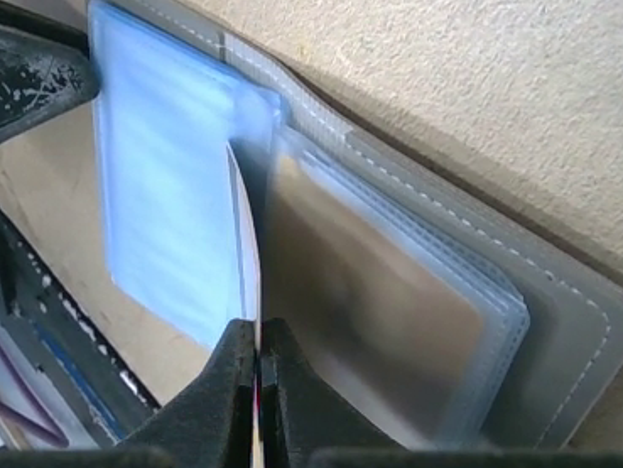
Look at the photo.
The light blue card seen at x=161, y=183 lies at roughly 7.1 inches from the camera.
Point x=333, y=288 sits 5.9 inches from the camera.
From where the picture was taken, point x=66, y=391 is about 15.6 inches away.
